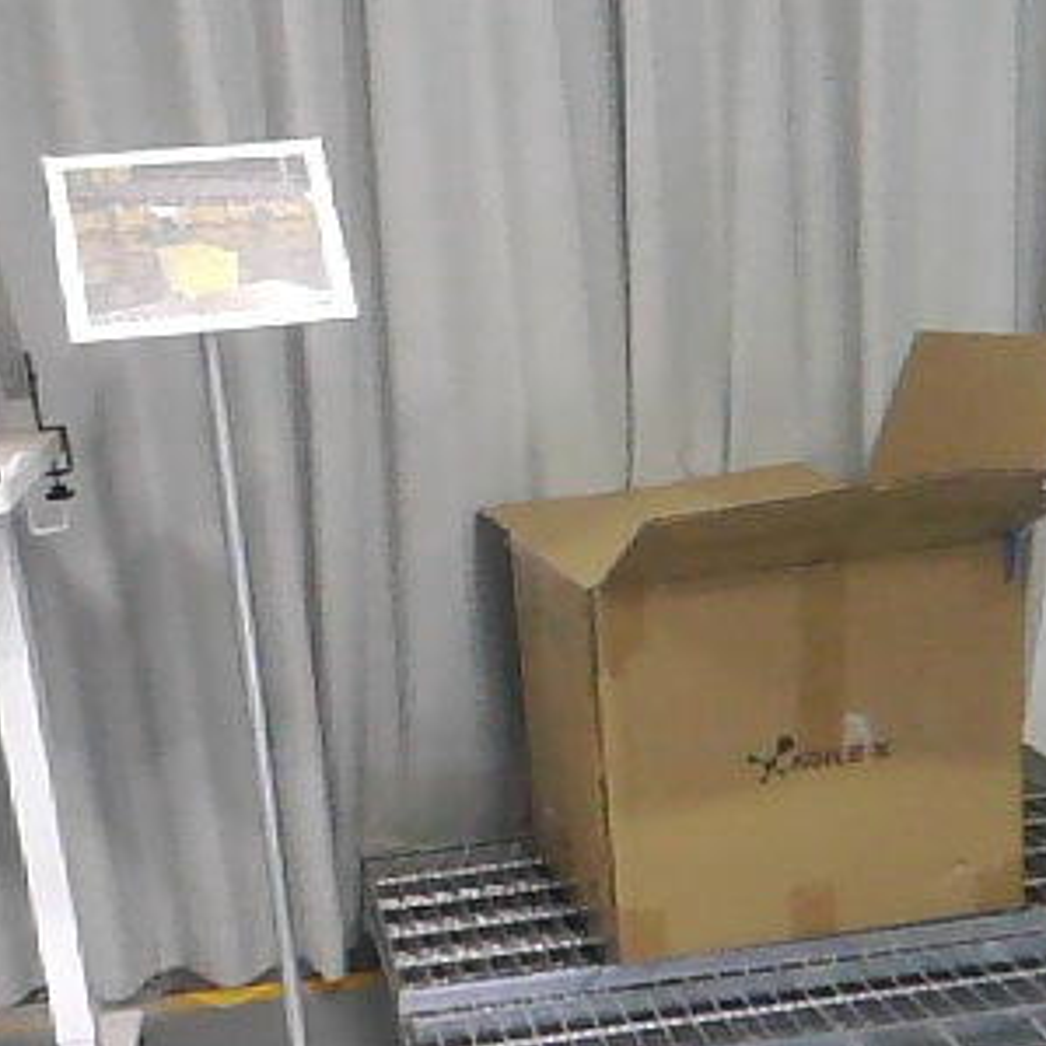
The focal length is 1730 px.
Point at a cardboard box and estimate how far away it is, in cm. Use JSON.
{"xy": [774, 687], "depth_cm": 194.1}
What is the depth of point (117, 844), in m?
2.505
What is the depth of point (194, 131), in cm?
223.0
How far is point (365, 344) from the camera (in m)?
2.415
